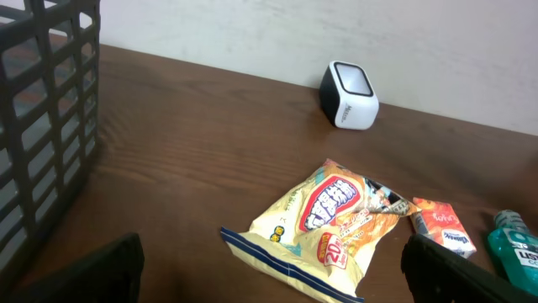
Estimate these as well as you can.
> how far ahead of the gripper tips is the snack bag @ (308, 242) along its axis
12.0 cm.
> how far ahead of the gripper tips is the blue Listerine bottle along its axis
16.9 cm.
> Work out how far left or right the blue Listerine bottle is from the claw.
Right by 28.6 cm.
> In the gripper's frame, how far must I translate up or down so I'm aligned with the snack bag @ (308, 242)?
Down by 11.5 cm.
